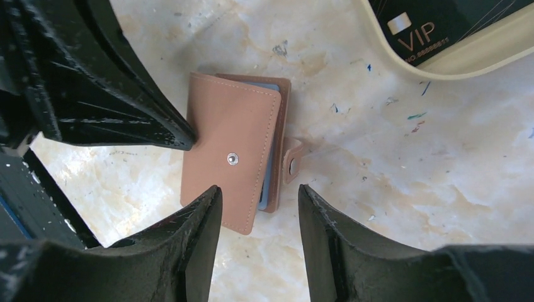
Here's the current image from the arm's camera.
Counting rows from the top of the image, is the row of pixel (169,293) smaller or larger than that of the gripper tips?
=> The row number is larger for pixel (169,293).
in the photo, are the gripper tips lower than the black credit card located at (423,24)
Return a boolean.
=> True.
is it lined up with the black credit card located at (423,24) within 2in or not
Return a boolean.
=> false
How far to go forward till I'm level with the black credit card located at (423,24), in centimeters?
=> It's 7.8cm.
